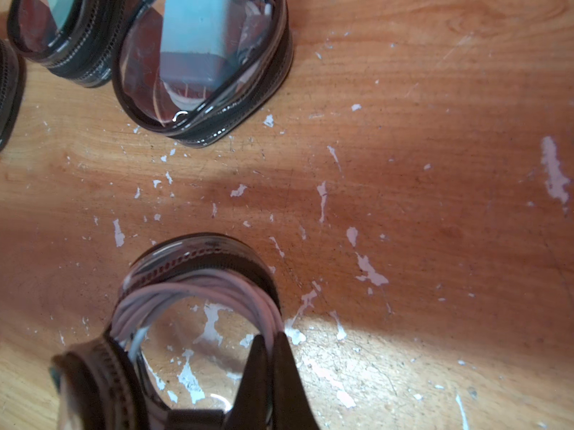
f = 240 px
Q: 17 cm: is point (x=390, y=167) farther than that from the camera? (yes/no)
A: No.
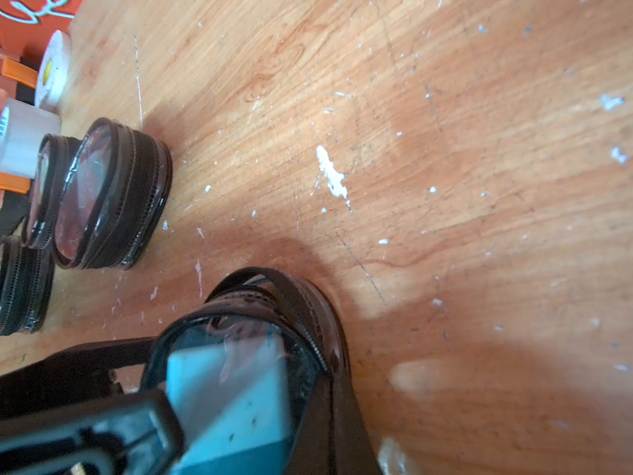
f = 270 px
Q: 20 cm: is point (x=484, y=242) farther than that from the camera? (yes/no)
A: No.
